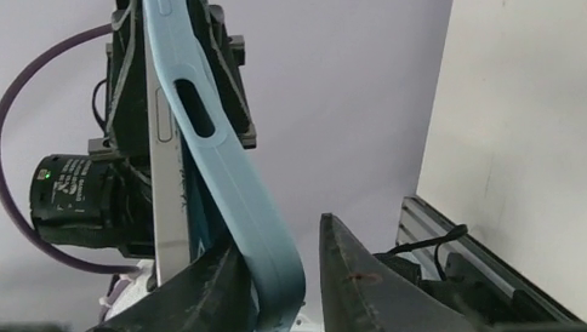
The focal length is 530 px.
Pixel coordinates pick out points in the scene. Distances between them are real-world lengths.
How far is the spot at (110,178) to the spot at (80,29)? Answer in a sentence. The distance from the spot at (110,178) to the spot at (80,29) is 495 mm.
Say the depth of the spot at (564,293). Answer in a sentence. In camera coordinates, the spot at (564,293) has a depth of 399 mm.
Guess how far the spot at (80,29) is from the lens. Answer in a sentence. Looking through the camera, the spot at (80,29) is about 729 mm away.
the depth at the spot at (285,199)? Answer in a sentence. The range from the camera to the spot at (285,199) is 807 mm.
For this image, determine the depth of the spot at (36,155). Answer in a sentence. The spot at (36,155) appears at a camera distance of 758 mm.
distance from camera to the spot at (495,284)? Answer in a sentence. Relative to the camera, the spot at (495,284) sits at a depth of 500 mm.
